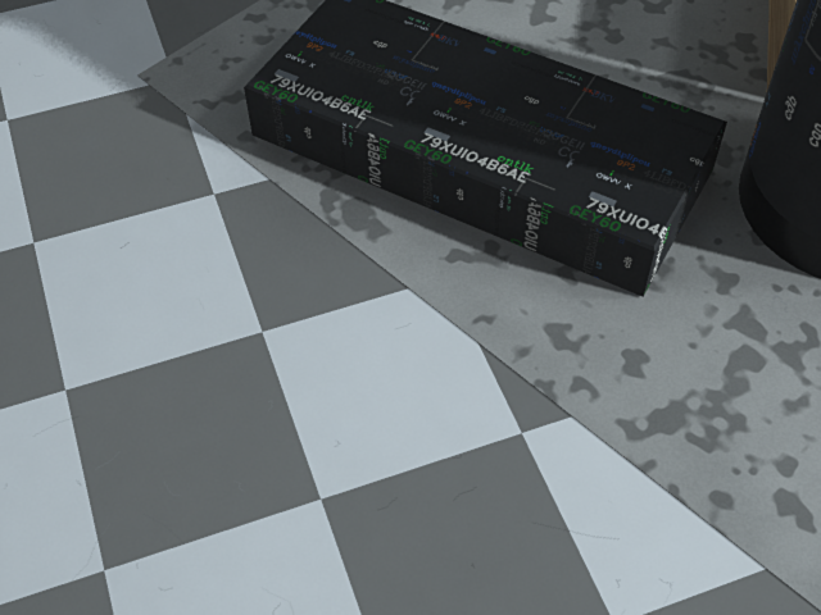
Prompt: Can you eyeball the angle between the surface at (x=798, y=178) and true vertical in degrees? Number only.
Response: 0

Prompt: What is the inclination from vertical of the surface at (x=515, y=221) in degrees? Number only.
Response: 0

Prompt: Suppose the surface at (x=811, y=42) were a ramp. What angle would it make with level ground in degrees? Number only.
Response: 90

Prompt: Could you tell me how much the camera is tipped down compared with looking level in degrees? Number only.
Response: 54

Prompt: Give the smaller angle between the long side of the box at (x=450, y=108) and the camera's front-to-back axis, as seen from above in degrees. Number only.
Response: 60

